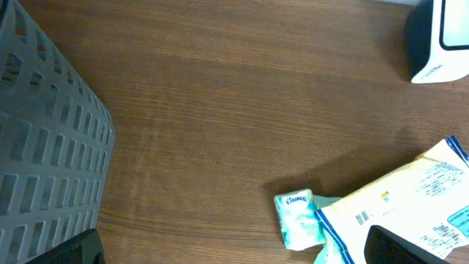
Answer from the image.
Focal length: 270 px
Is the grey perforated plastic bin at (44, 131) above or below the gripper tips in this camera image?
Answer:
above
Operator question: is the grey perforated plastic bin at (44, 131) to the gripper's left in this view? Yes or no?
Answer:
yes
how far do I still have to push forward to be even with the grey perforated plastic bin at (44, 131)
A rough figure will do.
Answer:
0.12 m
